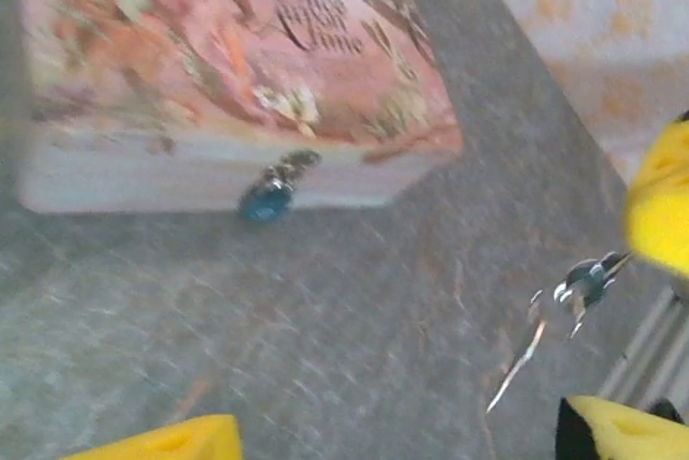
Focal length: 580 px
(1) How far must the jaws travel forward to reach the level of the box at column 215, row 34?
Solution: roughly 9.1 inches
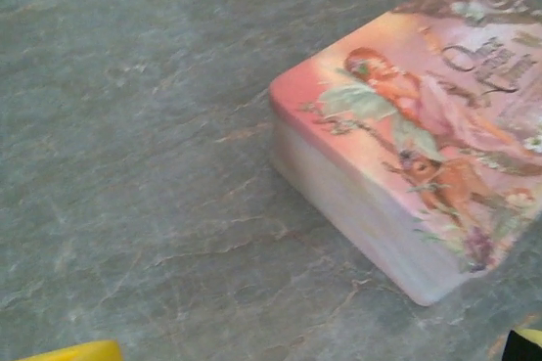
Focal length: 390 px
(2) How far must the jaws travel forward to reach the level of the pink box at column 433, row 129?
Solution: roughly 6.9 inches
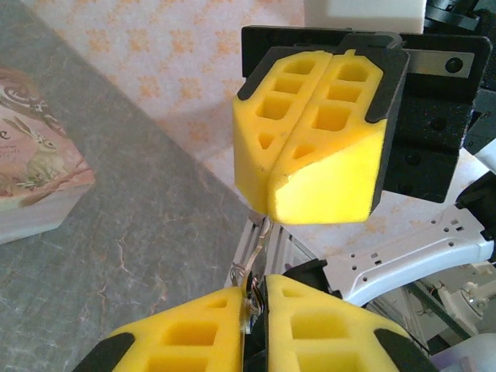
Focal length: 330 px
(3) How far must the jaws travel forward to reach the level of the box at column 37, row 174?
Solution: roughly 8.2 inches
